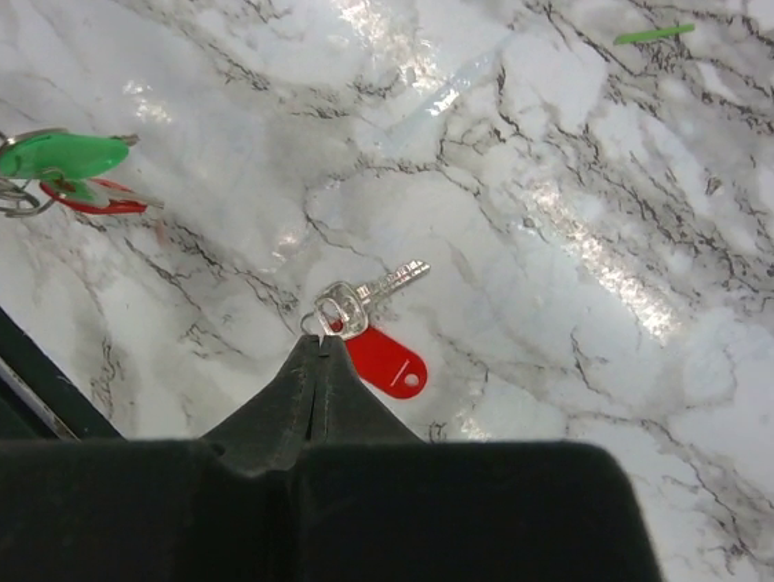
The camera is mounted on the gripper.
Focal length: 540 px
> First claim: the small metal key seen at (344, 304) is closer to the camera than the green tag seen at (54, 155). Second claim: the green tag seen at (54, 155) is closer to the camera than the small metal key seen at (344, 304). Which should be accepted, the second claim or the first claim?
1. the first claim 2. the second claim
2.
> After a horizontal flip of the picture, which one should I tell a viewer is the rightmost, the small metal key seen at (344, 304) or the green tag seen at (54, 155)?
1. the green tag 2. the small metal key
1.
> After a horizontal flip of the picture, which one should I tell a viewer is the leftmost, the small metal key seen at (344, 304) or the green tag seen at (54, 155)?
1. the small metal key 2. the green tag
1.
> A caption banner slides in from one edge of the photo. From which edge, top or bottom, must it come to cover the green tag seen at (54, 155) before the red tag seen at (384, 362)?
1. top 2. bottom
1.
